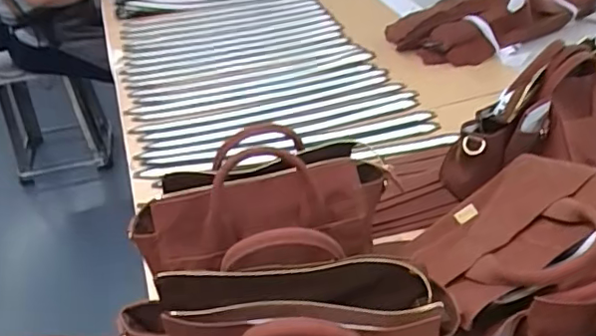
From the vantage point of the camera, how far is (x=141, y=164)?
3.367ft

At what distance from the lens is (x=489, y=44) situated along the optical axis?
1317 millimetres

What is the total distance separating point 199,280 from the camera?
0.52m

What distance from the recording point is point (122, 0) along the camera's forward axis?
1.63 metres

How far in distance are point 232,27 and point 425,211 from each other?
3.111 feet

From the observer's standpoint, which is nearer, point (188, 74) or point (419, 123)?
point (419, 123)

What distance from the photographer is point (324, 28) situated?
1.53m

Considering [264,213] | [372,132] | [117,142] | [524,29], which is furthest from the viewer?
[117,142]

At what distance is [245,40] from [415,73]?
53.1 centimetres

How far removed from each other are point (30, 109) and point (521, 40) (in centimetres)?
176.8

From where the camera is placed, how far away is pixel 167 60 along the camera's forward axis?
141.6 cm

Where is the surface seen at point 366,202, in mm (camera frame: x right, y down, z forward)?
(80, 41, 663)

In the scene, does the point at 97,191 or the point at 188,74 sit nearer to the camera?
the point at 188,74

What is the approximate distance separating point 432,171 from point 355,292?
0.46 m

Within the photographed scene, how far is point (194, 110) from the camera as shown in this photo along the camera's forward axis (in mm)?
1190

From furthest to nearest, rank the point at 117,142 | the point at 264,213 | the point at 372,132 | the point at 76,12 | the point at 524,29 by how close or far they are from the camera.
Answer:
the point at 117,142 > the point at 76,12 > the point at 524,29 > the point at 372,132 > the point at 264,213

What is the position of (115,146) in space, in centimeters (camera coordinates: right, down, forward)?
(-69.2, -8.4, 217.6)

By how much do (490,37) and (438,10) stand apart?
0.14 m

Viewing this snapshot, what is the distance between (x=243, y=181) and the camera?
2.110 ft

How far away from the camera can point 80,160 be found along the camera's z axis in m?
2.30

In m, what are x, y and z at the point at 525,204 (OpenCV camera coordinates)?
(0.253, 0.041, 0.622)

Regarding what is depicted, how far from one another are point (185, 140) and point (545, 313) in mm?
748

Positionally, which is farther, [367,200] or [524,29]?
[524,29]
